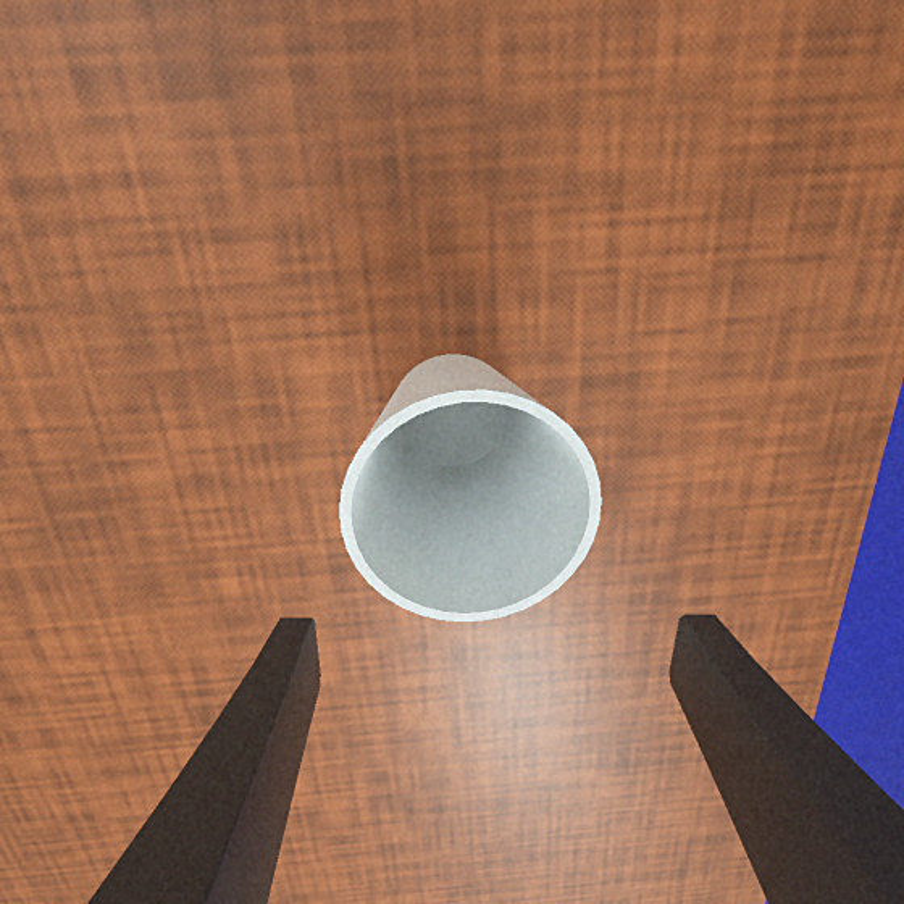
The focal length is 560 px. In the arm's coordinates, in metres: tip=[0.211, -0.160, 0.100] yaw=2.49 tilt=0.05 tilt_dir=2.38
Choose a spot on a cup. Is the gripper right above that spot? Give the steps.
Cup: at (468, 496)
Going straight down, the gripper lands at: (454, 426)
Error right in the picture ≈ 0.004 m
Error up in the picture ≈ -0.021 m
Picture right, in the arm's axes = (cos(yaw), sin(yaw)) = (cos(2.49), sin(2.49)) = (-0.795, 0.606)
Picture up, in the arm's axes = (-sin(yaw), cos(yaw)) = (-0.606, -0.795)
Move = error right × picture right + error up × picture up = 0.004 × (-0.795, 0.606) + (-0.021) × (-0.606, -0.795) = (0.010, 0.019) m
Target = tip + move = (0.211, -0.160) + (0.010, 0.019) = (0.221, -0.141) m
Distance to move = √(0.010² + 0.019²) = 0.021 m
Lined up (within 0.02 m)? 0.021 ≥ 0.02, so no
